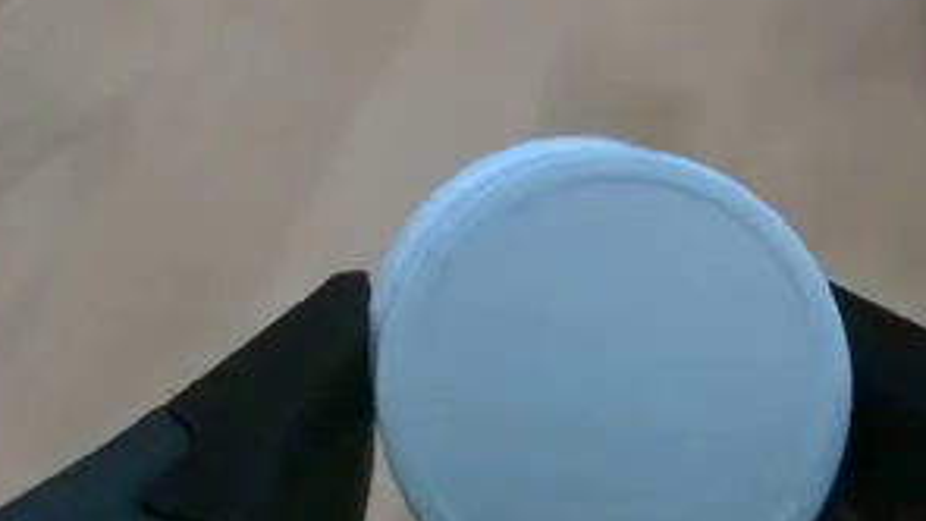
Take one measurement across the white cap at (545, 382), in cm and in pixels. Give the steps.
Actual span ≈ 3.7 cm
Endpoints: (378, 382), (849, 382)
Span in the image = 849 − 378 = 471 px
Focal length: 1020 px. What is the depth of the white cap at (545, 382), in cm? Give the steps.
Distance = focal length × actual span ÷ span in the image = 1020 × 3.7 ÷ 471 = 8.0 cm
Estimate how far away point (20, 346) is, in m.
0.217
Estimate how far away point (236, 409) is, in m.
0.073
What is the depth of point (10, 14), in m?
0.263
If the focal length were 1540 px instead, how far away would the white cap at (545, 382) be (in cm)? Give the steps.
Distance = focal length × actual span ÷ span in the image = 1540 × 3.7 ÷ 471 = 12.1 cm
